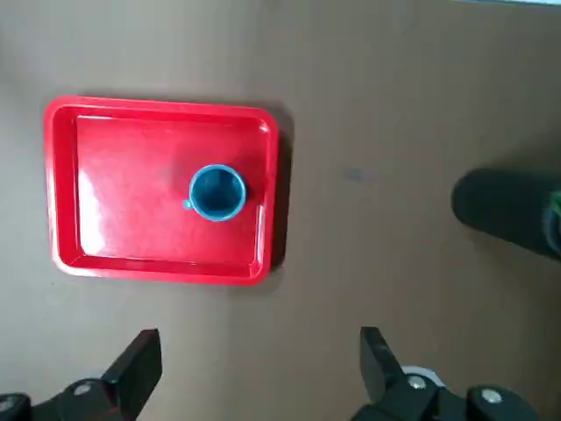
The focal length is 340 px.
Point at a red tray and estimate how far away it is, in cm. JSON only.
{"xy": [124, 158], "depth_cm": 51.3}
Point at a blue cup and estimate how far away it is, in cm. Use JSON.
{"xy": [216, 189], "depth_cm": 51.8}
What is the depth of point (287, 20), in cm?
48.3
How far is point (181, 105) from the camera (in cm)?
47.2
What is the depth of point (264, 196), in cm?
50.3
